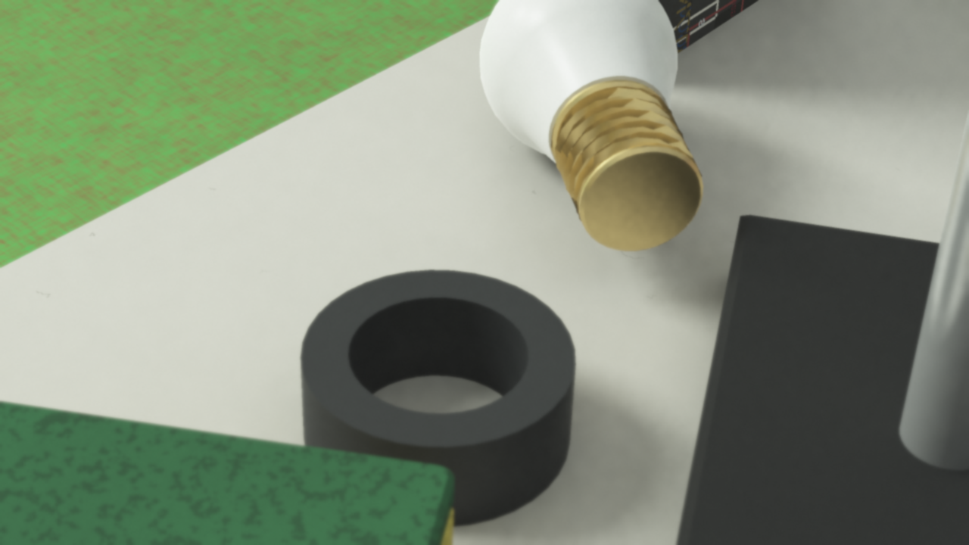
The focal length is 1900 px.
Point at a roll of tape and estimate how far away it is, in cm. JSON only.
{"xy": [450, 343], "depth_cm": 35.5}
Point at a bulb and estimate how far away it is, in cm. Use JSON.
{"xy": [597, 110], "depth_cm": 37.6}
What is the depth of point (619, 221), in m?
0.372
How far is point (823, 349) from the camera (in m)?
0.344
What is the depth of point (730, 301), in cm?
35.5
